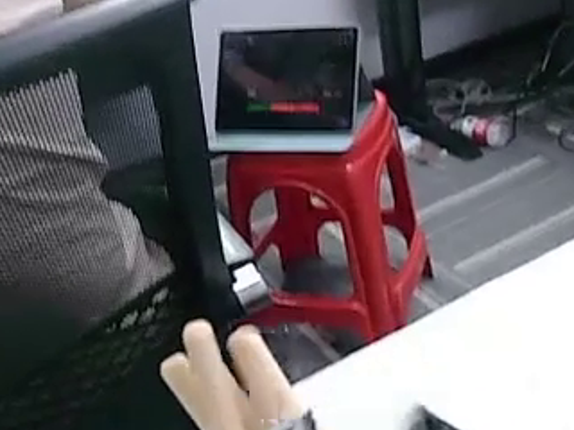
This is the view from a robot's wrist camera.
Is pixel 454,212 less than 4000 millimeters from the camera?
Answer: Yes
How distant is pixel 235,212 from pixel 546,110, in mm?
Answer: 1142 millimeters
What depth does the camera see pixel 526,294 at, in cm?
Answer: 47.4 centimeters
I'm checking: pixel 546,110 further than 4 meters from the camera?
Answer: No
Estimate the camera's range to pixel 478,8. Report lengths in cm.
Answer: 238.9 centimeters
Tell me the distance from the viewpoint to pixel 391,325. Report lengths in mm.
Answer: 1440 millimeters
